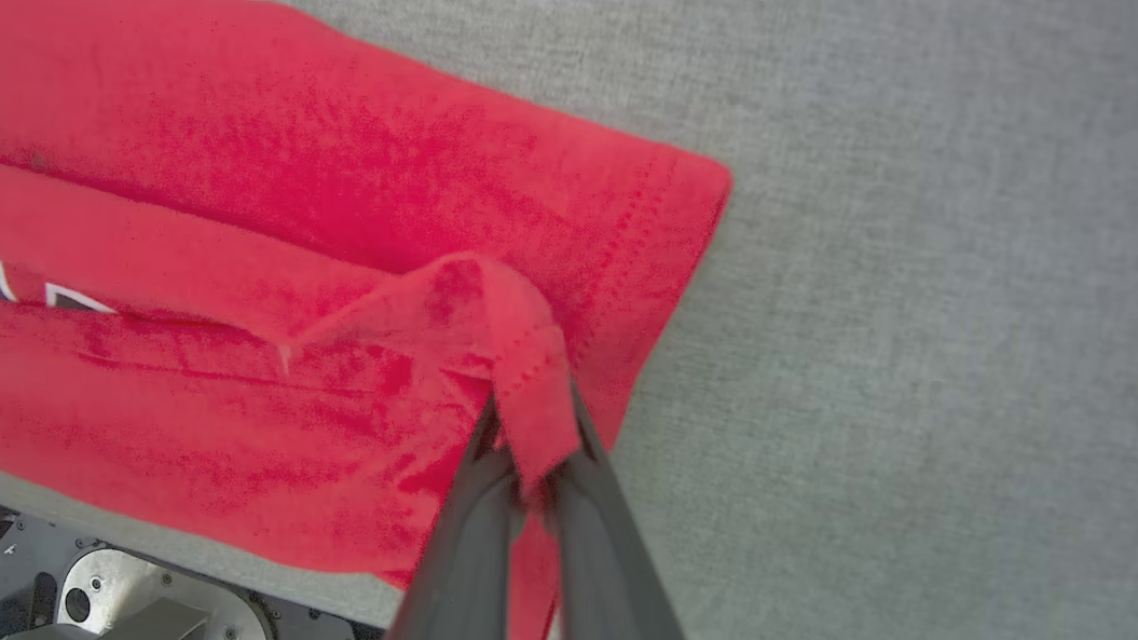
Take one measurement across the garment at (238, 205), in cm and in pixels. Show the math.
Actual size ~ 14.4 cm
Edge pixels: (128, 514), (307, 17)
Size in the image = sqrt((307 - 128)**2 + (514 - 17)**2) = 528 px
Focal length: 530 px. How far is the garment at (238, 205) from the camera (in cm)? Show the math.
Depth = focal length * actual size / size in the image = 530 * 14.4 / 528 = 14.5 cm
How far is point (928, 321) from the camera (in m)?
0.125
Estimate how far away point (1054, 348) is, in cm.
12.3
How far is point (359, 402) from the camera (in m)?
0.137
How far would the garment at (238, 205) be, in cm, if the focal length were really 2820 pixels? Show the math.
Depth = focal length * actual size / size in the image = 2820 * 14.4 / 528 = 76.9 cm
